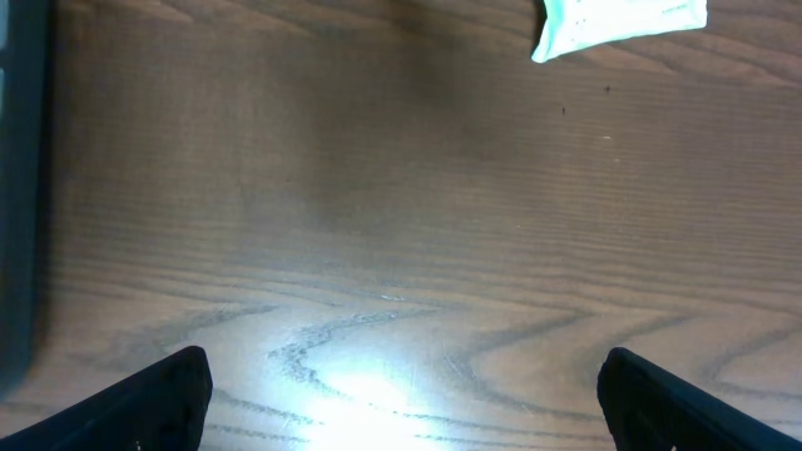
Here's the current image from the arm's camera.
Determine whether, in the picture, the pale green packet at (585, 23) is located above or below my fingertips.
above
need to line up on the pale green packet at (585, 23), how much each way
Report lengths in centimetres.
right by 13.1 cm; up by 7.6 cm
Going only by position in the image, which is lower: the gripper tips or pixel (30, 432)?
pixel (30, 432)
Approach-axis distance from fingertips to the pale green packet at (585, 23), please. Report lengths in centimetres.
25.4 cm
